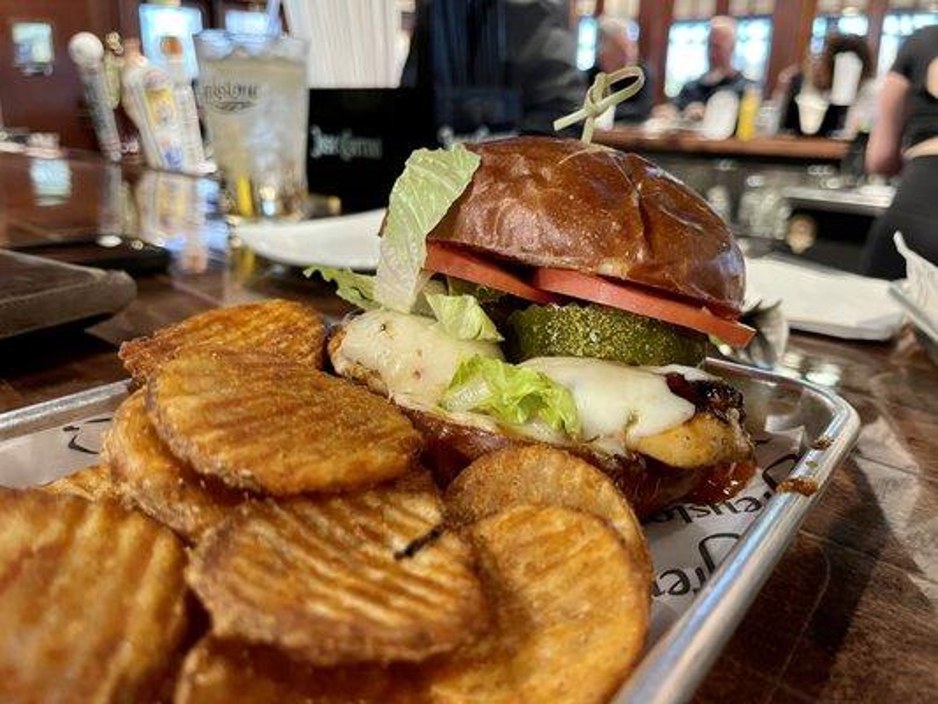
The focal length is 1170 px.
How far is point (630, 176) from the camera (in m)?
0.360
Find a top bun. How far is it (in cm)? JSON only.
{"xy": [595, 219], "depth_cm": 34.5}
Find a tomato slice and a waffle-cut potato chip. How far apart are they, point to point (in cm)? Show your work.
Tomato slice: at (643, 303), depth ≈ 34.5 cm
Waffle-cut potato chip: at (342, 576), depth ≈ 23.9 cm
Gap across the image ≈ 9.8 cm
Depth gap = 34.5 - 23.9 = 10.6 cm
Total distance = sqrt(gap across the image^2 + depth gap^2) = sqrt(9.8^2 + 10.6^2) = 14.4 cm
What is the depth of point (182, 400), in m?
0.273
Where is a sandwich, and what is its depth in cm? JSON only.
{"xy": [555, 314], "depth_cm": 35.1}
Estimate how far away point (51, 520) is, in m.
0.247
